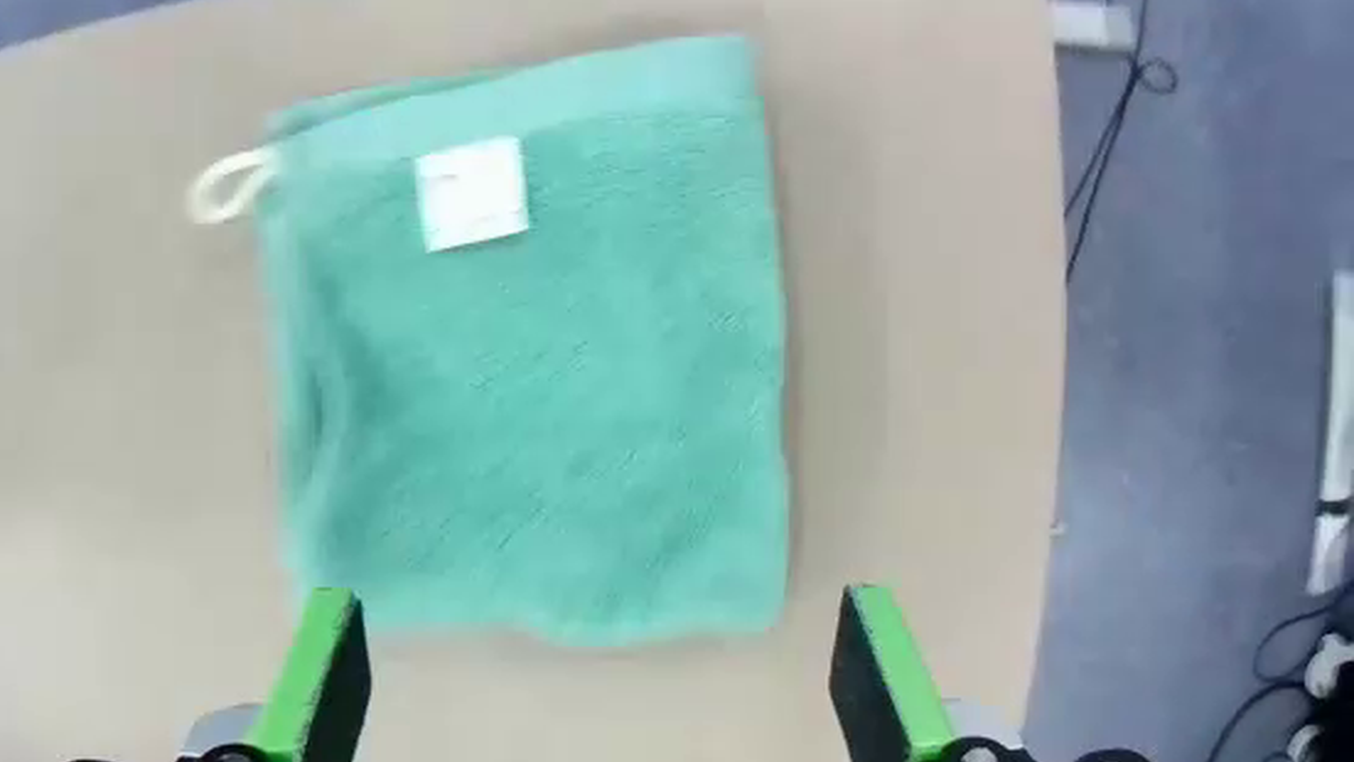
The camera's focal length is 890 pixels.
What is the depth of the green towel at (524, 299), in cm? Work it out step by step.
True size ≈ 18.5 cm
Opposite edges: (504, 69), (555, 642)
Size in the image = √((555 - 504)² + (642 - 69)²) = 575 px
Distance from the camera = focal length · true size / size in the image = 890 · 18.5 / 575 = 28.6 cm
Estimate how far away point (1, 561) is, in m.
0.36
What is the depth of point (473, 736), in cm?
32.8
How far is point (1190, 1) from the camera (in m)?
1.00
